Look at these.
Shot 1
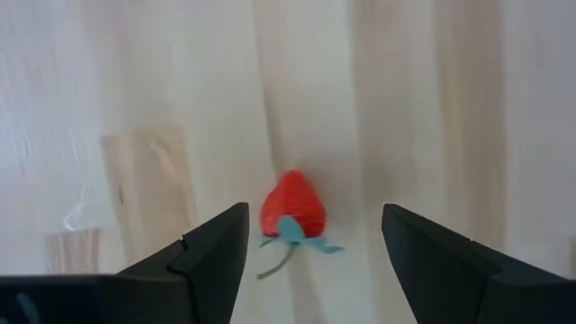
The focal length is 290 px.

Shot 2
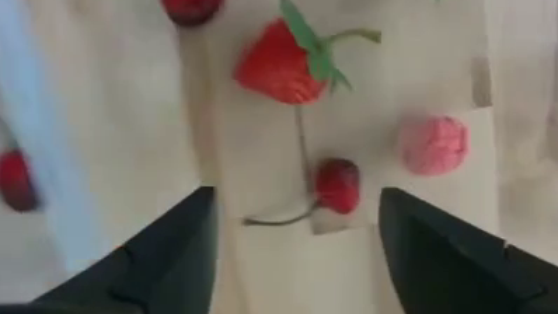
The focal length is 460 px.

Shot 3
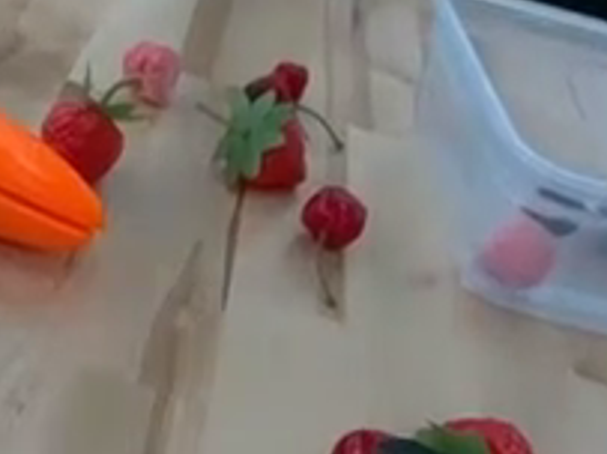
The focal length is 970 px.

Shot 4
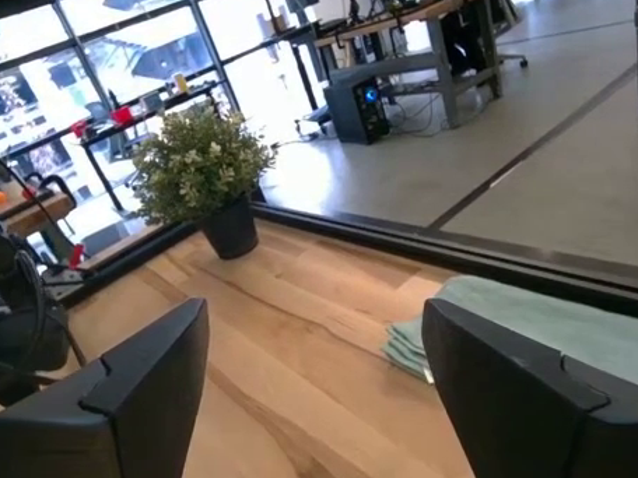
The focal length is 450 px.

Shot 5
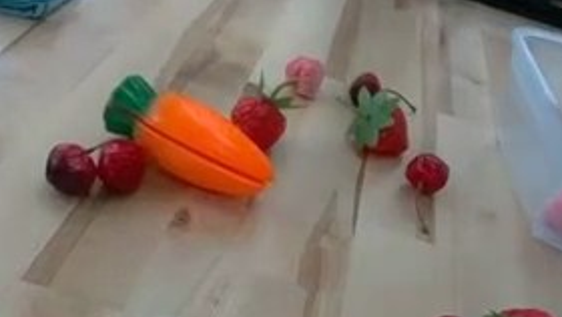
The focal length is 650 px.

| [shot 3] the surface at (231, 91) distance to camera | 499 mm. |
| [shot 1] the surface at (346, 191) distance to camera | 161 mm. |
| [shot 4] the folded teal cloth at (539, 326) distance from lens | 368 mm. |
